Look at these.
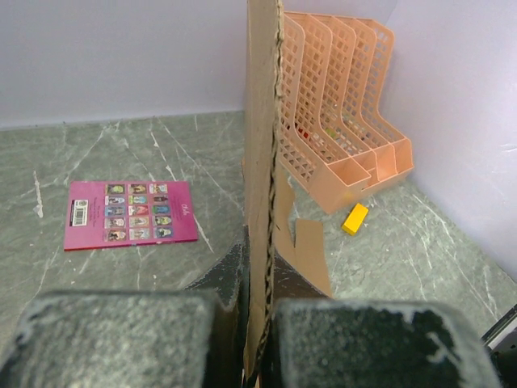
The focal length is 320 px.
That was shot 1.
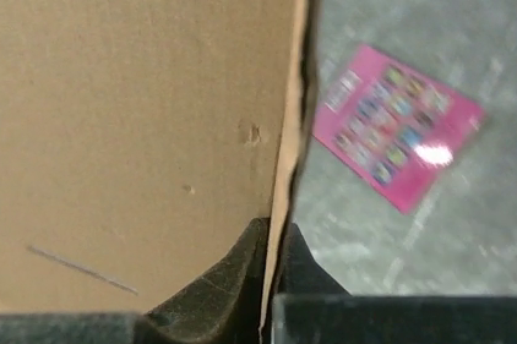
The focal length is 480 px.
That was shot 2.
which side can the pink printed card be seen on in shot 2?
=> right
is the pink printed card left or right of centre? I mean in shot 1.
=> left
